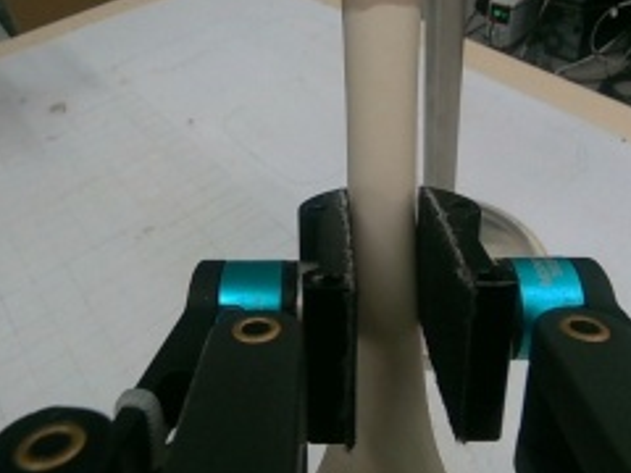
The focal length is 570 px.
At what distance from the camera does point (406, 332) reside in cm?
11.0

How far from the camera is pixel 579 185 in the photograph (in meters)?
0.425

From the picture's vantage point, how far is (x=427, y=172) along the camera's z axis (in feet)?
1.028

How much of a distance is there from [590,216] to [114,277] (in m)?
0.343

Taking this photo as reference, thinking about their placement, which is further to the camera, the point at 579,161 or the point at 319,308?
the point at 579,161

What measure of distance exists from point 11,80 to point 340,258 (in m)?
0.691

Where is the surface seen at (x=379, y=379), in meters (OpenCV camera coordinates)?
(0.013, 0.028, 0.111)

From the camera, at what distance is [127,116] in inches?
22.33

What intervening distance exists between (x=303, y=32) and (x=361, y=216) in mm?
595

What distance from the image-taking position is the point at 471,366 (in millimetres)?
78

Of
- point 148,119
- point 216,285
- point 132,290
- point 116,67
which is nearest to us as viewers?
point 216,285

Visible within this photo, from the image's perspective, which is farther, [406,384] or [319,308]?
[406,384]

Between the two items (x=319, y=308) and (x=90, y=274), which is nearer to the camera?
(x=319, y=308)

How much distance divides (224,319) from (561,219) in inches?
15.05

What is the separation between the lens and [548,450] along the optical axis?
0.222 feet

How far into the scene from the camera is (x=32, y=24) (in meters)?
1.919

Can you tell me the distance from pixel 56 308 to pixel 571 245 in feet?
1.171

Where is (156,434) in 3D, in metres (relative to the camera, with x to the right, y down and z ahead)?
(-0.018, 0.022, 0.066)

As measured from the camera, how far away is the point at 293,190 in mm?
459

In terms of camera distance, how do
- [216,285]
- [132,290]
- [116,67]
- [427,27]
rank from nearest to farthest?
1. [216,285]
2. [427,27]
3. [132,290]
4. [116,67]

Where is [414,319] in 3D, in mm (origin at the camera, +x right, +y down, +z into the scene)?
(19, 16, 111)

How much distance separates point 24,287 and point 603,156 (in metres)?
0.451

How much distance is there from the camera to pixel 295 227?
428 millimetres
